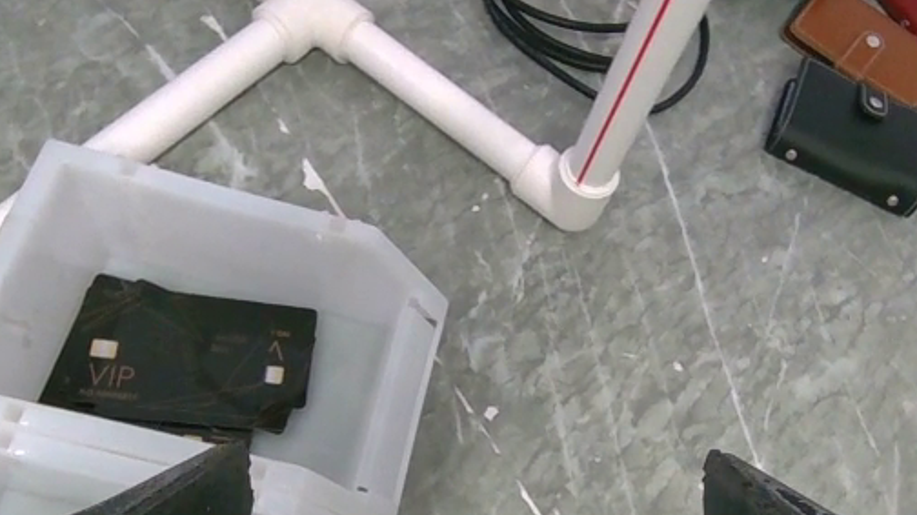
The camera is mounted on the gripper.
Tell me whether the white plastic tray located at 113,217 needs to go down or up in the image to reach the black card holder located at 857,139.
up

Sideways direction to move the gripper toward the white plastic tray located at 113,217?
left

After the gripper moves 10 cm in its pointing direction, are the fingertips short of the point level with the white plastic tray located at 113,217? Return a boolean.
true

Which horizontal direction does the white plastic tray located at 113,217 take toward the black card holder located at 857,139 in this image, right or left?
right

